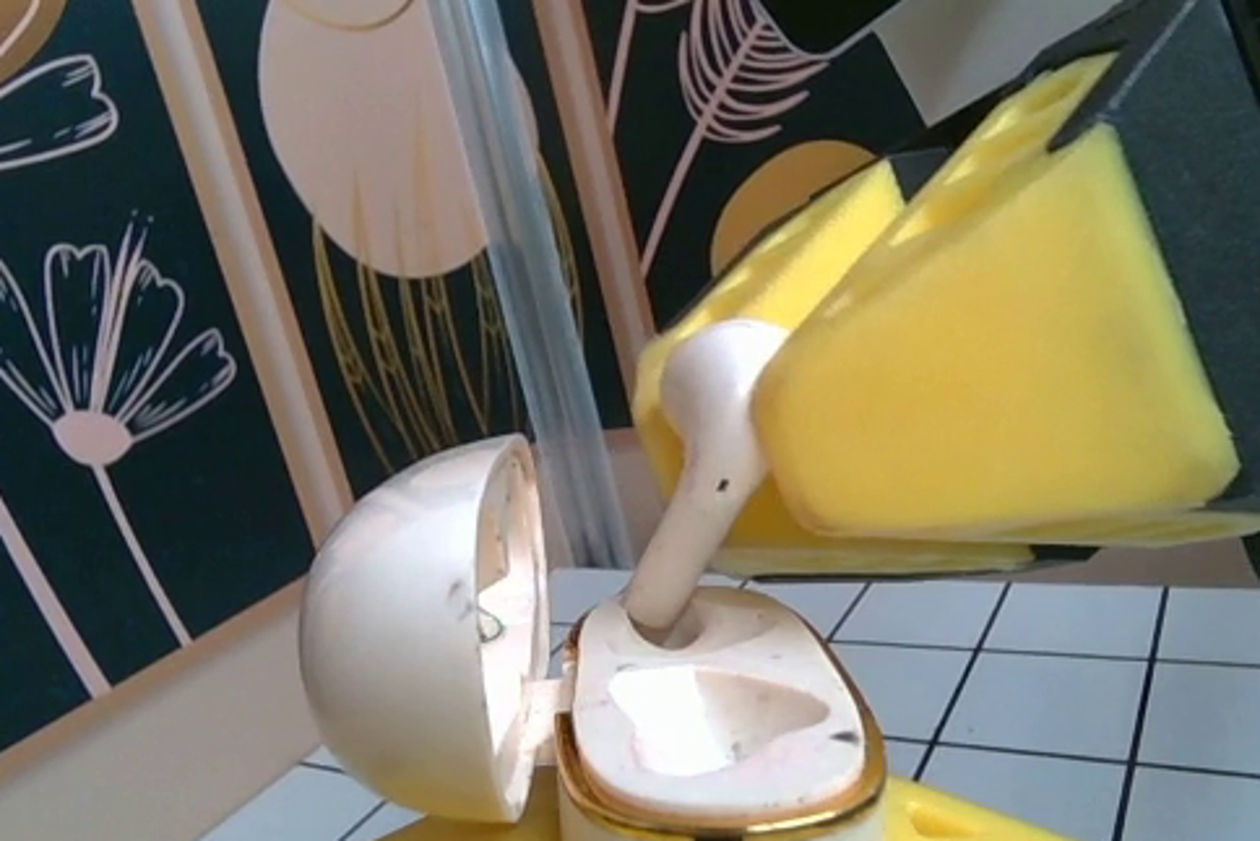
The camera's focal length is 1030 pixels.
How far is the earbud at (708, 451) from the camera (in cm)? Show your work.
True size ≈ 2.9 cm
Edge pixels: (680, 615), (732, 317)
Apparent size = √((732 − 680)² + (615 − 317)²) = 303 px
Depth = focal length × true size ÷ apparent size = 1030 × 2.9 ÷ 303 = 9.9 cm
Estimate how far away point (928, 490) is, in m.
0.088
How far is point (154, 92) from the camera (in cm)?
61.0
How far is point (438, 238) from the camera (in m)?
0.811
